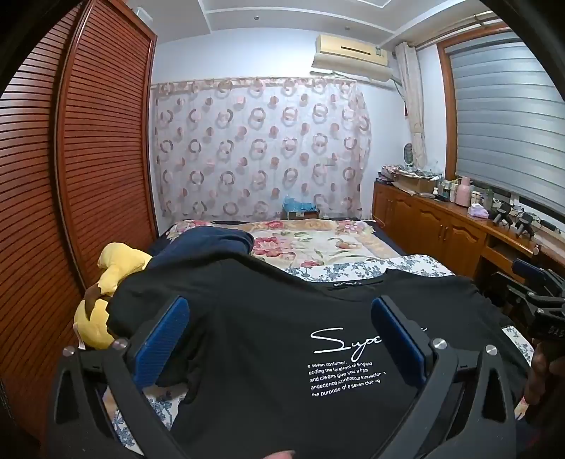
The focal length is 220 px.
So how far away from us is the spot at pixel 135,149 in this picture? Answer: 941mm or so.
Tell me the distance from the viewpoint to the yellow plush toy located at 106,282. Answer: That's 433mm.
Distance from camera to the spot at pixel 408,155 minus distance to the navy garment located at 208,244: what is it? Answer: 1675mm.
